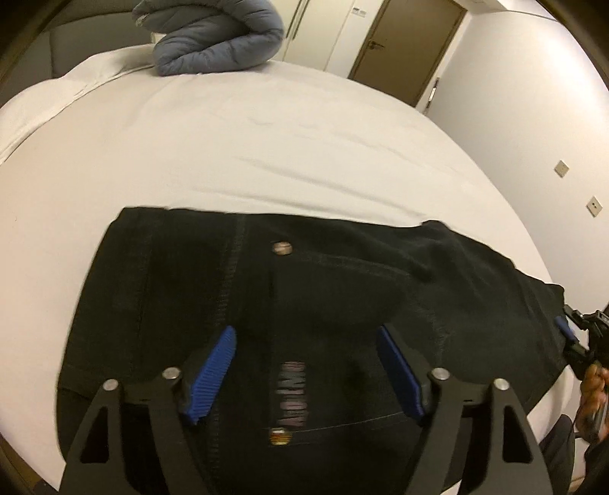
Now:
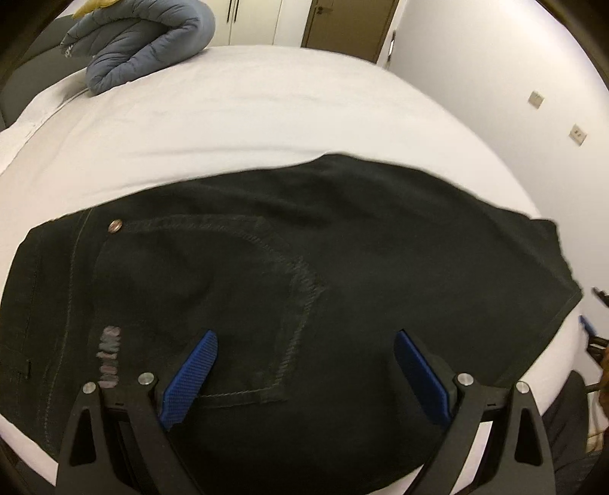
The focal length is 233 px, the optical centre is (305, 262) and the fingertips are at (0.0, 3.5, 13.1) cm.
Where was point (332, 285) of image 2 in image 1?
[451, 333]
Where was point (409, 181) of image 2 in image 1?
[478, 253]
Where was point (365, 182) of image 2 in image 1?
[459, 252]
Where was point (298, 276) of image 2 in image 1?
[434, 325]
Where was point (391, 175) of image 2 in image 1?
[468, 246]
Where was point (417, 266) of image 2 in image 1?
[485, 319]
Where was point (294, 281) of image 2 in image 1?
[433, 328]
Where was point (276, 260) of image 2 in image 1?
[420, 310]
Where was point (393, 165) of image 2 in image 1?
[470, 238]
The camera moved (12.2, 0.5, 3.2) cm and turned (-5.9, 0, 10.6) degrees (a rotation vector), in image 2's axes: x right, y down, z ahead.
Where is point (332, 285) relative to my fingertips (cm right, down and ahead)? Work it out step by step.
In image 1: (451, 333)
Lens distortion: too large to triangulate
Estimated depth ≈ 14.6 cm
Right of the camera = (x − centre x) × depth ÷ focal length = (332 − 305) × 14.6 ÷ 233 = 1.7 cm
Down from the camera = (y − centre y) × depth ÷ focal length = (285 − 262) × 14.6 ÷ 233 = 1.4 cm
Offset = (right, down, depth) − fingertips = (1.7, 1.4, 14.6) − (0.0, 3.5, 13.1) = (1.7, -2.1, 1.5) cm
If I closed now, would that point be between the fingertips? no
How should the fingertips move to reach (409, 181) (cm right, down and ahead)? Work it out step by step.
In image 1: (478, 253)
Lens distortion: too large to triangulate
Estimated depth ≈ 21.3 cm
Right of the camera ≈ 10.7 cm
Down from the camera ≈ -8.3 cm
Offset = (right, down, depth) − fingertips = (10.7, -8.3, 21.3) − (0.0, 3.5, 13.1) = (10.7, -11.8, 8.2) cm
If I closed now, would that point be between the fingertips? no
